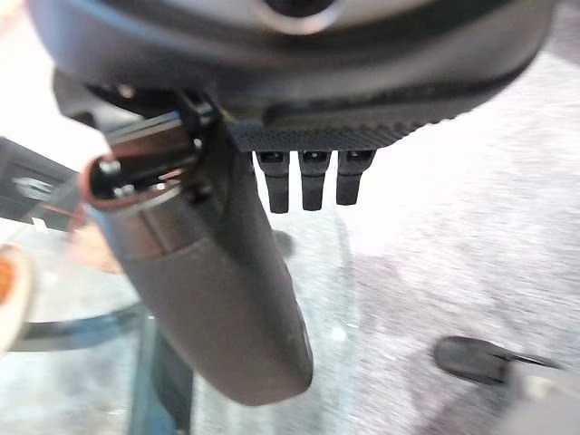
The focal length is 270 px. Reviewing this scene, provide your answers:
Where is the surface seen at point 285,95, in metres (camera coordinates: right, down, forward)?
(-0.001, -0.024, 0.050)

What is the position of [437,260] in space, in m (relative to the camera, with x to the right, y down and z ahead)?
(0.289, 0.066, 0.535)

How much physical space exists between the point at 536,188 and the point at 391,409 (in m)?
0.485

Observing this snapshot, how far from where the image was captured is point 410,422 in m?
0.487

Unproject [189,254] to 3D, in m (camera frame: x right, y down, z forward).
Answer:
(-0.020, 0.006, 0.055)

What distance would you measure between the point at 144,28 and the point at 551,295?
0.637m

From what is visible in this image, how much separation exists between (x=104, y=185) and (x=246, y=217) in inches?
1.13

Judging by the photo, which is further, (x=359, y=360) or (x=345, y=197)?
(x=359, y=360)

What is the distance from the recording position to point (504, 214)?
51.1 centimetres

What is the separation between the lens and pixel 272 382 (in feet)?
0.273

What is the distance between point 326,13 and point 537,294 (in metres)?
0.612

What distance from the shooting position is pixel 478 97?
5.4 cm

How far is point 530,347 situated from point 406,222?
288mm

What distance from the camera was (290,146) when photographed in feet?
0.235

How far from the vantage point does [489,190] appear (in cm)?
53.1

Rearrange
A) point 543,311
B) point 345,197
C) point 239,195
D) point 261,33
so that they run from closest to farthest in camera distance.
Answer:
1. point 261,33
2. point 239,195
3. point 345,197
4. point 543,311

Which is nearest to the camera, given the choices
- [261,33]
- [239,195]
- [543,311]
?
[261,33]

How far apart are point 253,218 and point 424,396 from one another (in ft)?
1.897

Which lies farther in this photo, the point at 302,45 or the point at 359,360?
the point at 359,360

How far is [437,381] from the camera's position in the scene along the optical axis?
48.8 cm

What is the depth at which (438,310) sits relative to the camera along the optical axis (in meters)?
0.514

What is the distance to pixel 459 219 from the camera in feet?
1.767

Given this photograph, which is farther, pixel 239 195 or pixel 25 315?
pixel 25 315
